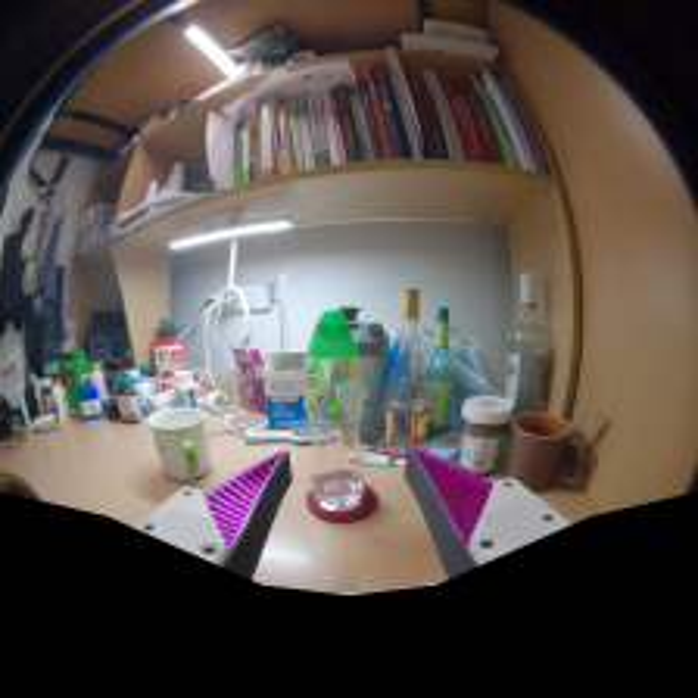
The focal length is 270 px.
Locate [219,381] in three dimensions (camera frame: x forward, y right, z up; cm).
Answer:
(69.9, -36.2, -9.5)

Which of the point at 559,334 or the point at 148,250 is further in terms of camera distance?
the point at 148,250

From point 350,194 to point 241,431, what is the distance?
50.0 cm

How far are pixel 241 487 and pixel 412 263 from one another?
0.702 meters

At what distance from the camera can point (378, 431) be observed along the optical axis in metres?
0.477

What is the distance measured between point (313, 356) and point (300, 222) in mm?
445

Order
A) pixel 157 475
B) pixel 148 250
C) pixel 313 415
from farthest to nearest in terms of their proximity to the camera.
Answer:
pixel 148 250 > pixel 157 475 > pixel 313 415

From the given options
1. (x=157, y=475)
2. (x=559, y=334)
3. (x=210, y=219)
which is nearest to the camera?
(x=157, y=475)

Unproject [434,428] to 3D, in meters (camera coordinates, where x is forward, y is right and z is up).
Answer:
(0.472, 0.158, -0.149)

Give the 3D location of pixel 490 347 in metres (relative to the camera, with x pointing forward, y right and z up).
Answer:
(0.688, 0.394, 0.001)

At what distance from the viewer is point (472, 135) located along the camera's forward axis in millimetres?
334

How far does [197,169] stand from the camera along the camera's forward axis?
0.743 m

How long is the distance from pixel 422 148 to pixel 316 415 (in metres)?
0.397

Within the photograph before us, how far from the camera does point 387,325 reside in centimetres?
73.7

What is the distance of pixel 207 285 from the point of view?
82.0 centimetres

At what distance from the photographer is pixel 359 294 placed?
0.738 meters

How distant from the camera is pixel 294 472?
1.236ft

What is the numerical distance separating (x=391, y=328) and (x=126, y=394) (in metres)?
0.699

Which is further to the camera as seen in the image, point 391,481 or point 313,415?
point 391,481

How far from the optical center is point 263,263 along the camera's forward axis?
774 mm

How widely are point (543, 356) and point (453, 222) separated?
0.471 metres

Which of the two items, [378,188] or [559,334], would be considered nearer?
[559,334]

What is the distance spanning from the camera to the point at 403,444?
0.432 m
